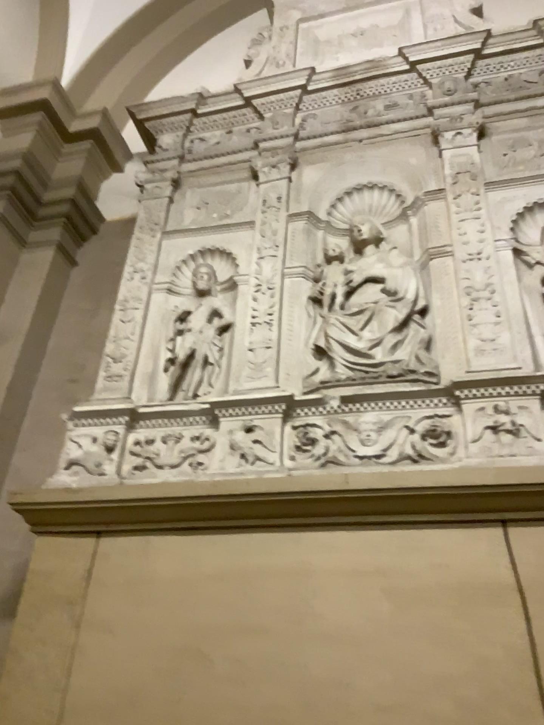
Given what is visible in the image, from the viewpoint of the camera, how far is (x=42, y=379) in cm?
262

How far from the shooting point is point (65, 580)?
1.84 metres

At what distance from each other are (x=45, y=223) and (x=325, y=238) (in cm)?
137

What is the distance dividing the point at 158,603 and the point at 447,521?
85 centimetres

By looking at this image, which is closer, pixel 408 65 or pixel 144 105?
pixel 408 65

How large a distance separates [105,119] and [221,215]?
1035mm

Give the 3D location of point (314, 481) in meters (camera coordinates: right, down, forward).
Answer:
(0.12, 0.34, 1.72)

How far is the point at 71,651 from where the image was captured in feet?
5.67

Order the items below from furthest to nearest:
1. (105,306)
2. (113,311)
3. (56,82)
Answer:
(56,82) → (105,306) → (113,311)

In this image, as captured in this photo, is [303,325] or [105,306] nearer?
[303,325]

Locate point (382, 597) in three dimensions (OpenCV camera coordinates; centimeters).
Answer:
(29, 62, 160)

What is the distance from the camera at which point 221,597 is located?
1.71 metres

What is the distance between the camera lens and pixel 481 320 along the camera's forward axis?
6.70 feet

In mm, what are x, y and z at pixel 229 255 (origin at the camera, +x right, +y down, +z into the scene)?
(-184, -446, 2564)

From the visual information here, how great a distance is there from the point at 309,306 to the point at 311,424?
0.53m

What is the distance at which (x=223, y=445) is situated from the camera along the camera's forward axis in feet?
6.54

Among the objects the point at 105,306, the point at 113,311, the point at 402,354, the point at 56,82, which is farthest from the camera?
the point at 56,82

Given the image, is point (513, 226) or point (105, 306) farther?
point (105, 306)

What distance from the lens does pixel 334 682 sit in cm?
152

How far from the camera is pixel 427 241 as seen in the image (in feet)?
7.66

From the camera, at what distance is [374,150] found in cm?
270

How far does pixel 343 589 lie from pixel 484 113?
2057 mm

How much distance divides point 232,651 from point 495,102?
7.82ft
